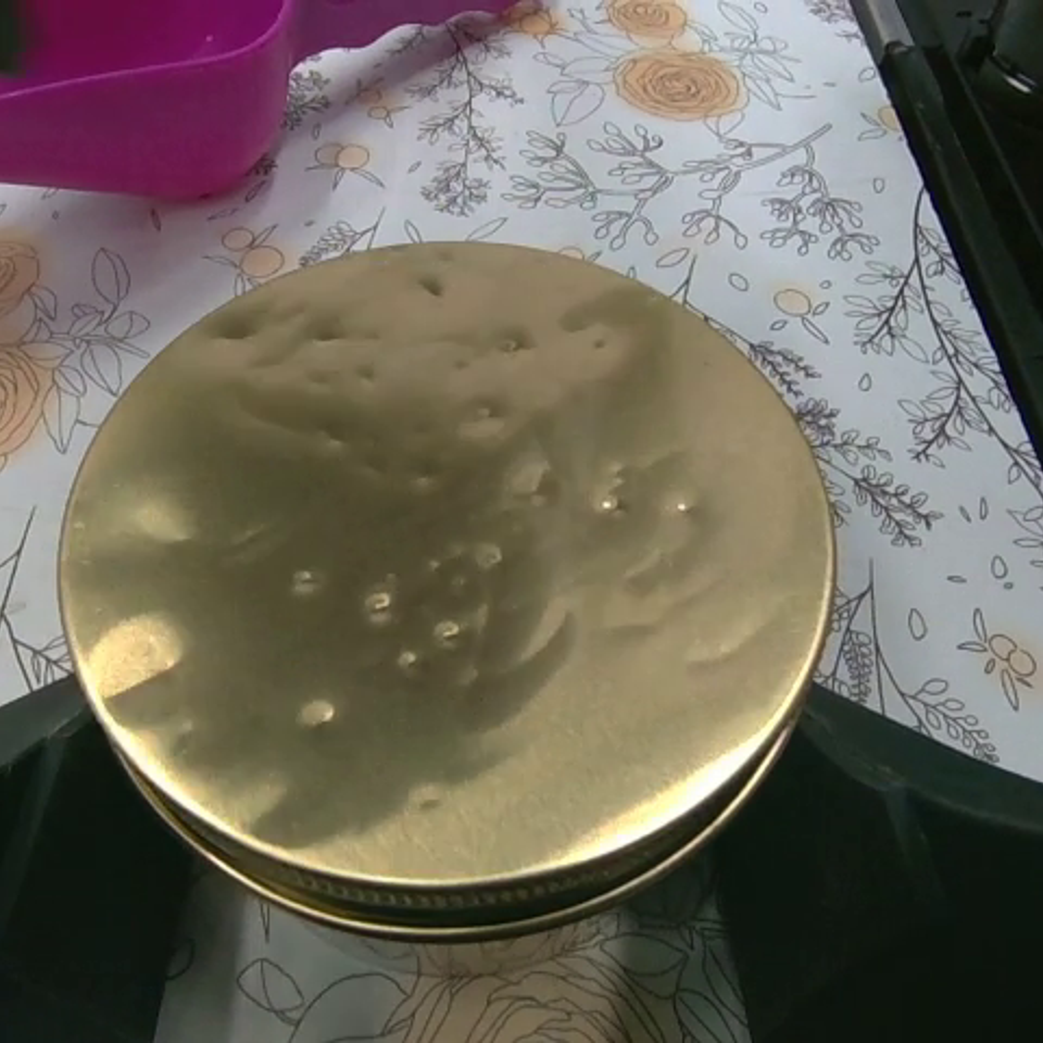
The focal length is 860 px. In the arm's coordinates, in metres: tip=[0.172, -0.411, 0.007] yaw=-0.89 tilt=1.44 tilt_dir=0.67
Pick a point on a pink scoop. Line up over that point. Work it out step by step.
Pink scoop: at (142, 96)
Spot straight below the gripper: (453, 632)
Offset right in the image ≈ -0.067 m
Offset up in the image ≈ 0.105 m
Image right, in the arm's axes = (cos(yaw), sin(yaw)) = (cos(-0.89), sin(-0.89)) = (0.629, -0.777)
Image up, in the arm's axes = (-sin(yaw), cos(yaw)) = (0.777, 0.629)
Move = offset right × image right + offset up × image up = -0.067 × (0.629, -0.777) + 0.105 × (0.777, 0.629) = (0.039, 0.118) m
Goal = tip + move = (0.172, -0.411) + (0.039, 0.118) = (0.211, -0.293) m
Length of the move = √(0.039² + 0.118²) = 0.124 m
Lined up to begin with (within 0.02 m)? 0.124 ≥ 0.02, so no
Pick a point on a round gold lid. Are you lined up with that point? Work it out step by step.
Round gold lid: at (446, 570)
Spot straight below the gripper: (453, 632)
Offset right in the image ≈ -0.003 m
Offset up in the image ≈ -0.023 m, after correcting for the viewing angle (in raw pixels, the point is above the landing spot)
Image right, in the arm's axes = (cos(yaw), sin(yaw)) = (cos(-0.89), sin(-0.89)) = (0.629, -0.777)
Image up, in the arm's axes = (-sin(yaw), cos(yaw)) = (0.777, 0.629)
Move = offset right × image right + offset up × image up = -0.003 × (0.629, -0.777) + (-0.023) × (0.777, 0.629) = (-0.020, -0.012) m
Goal = tip + move = (0.172, -0.411) + (-0.020, -0.012) = (0.152, -0.423) m
Length of the move = √((-0.020)² + (-0.012)²) = 0.023 m
Lined up (within 0.02 m)? 0.023 ≥ 0.02, so no
